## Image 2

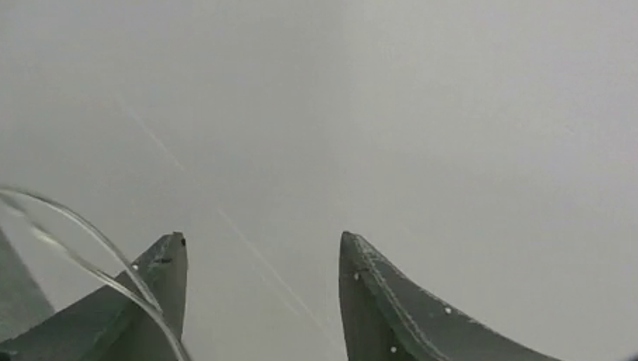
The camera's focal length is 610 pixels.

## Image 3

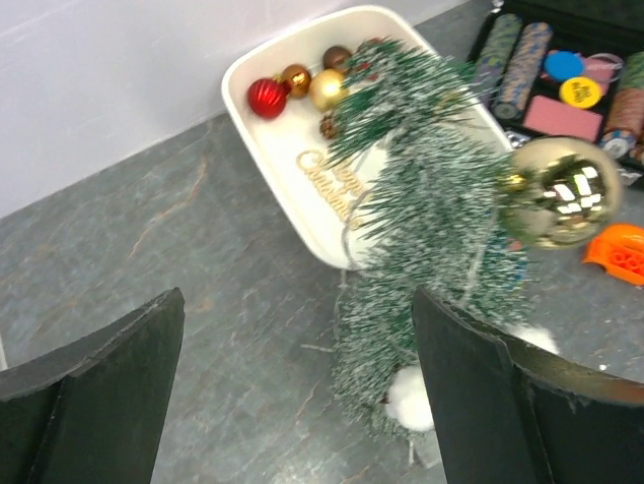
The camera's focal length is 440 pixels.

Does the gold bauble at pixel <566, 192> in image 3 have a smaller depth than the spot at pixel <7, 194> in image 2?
yes
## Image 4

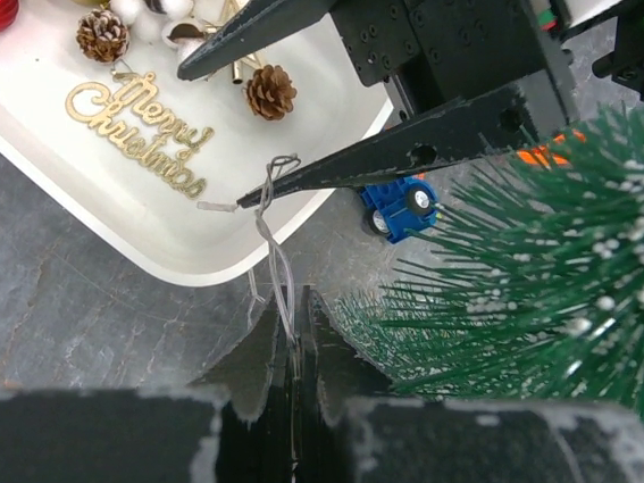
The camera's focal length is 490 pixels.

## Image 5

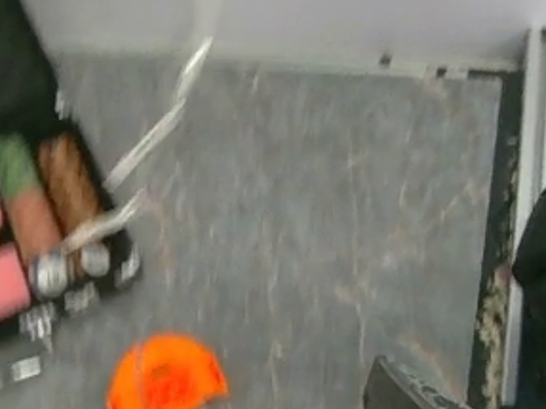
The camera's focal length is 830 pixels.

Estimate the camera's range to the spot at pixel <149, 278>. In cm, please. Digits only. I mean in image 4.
40.9
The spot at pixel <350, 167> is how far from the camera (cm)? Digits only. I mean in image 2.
46.6
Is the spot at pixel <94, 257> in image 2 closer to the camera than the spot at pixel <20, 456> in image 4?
no
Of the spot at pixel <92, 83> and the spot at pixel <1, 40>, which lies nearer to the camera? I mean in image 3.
spot at pixel <1, 40>
